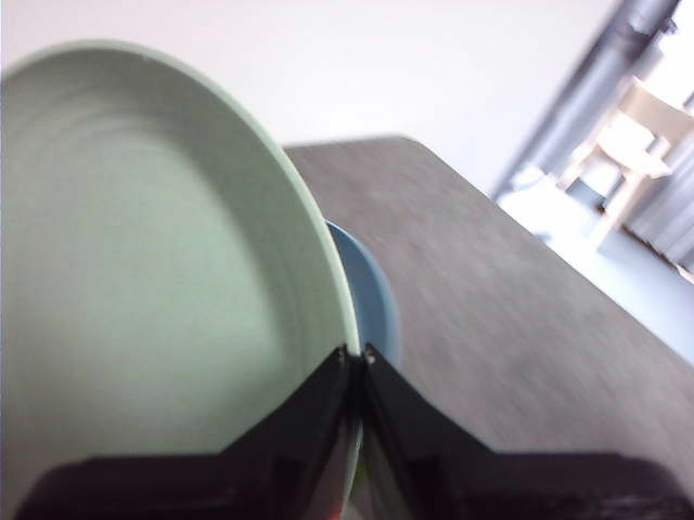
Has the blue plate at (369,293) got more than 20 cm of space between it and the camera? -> Yep.
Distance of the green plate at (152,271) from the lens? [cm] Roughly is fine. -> 17
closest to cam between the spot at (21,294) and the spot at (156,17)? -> spot at (21,294)
